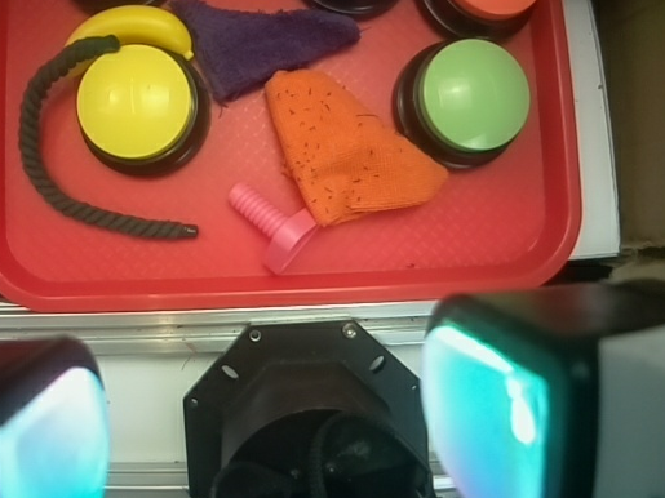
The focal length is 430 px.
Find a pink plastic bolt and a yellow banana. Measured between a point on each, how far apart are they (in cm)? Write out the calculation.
Pink plastic bolt: pixel (271, 225), depth ≈ 26.6 cm
Yellow banana: pixel (129, 22), depth ≈ 26.5 cm
Gap in the image plane ≈ 15.7 cm
Depth gap = 26.6 - 26.5 = 0.1 cm
Distance = √(gap in the image plane² + depth gap²) = √(15.7² + 0.1²) = 15.7 cm
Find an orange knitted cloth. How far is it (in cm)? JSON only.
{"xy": [349, 152], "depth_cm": 26.2}
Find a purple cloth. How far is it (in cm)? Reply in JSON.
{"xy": [253, 38], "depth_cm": 27.8}
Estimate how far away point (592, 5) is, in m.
0.304
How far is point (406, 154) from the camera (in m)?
0.267
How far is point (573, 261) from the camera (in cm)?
30.0
